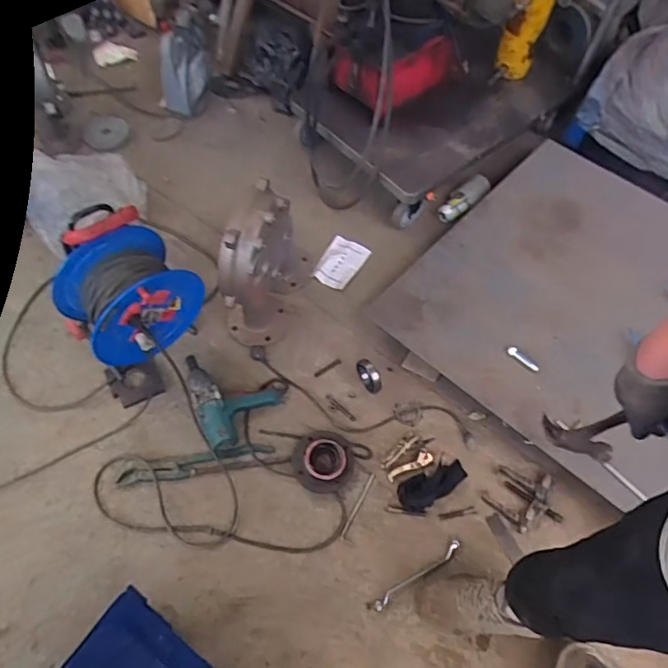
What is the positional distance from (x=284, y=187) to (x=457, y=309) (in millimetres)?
723

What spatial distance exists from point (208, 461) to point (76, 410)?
391 mm

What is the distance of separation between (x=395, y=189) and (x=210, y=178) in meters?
0.642

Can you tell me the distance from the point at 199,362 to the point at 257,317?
201mm

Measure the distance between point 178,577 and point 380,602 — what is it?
450mm

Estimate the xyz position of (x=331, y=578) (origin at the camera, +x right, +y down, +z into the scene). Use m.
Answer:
(-0.006, 0.552, 1.199)

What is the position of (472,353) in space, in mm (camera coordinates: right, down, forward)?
(363, 51, 1391)

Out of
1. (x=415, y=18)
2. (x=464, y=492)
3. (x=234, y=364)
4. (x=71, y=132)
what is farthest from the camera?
(x=71, y=132)

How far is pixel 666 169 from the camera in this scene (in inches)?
69.19

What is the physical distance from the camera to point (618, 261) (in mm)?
1581

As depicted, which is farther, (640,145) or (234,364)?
(640,145)

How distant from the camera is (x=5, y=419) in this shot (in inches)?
53.39

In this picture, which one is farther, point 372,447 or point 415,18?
point 415,18

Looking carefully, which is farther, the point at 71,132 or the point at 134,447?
the point at 71,132

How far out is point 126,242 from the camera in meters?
1.277

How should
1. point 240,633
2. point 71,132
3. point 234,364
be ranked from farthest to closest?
point 71,132 → point 234,364 → point 240,633

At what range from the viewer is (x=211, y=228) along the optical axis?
5.405 ft

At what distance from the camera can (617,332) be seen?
57.79 inches

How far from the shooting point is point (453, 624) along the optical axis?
1.153 metres

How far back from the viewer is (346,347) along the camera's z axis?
4.935 feet

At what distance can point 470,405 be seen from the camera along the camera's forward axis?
138.4 centimetres

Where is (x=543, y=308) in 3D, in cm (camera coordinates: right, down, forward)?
(59.4, -7.4, 150.9)

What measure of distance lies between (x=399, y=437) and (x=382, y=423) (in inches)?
2.18
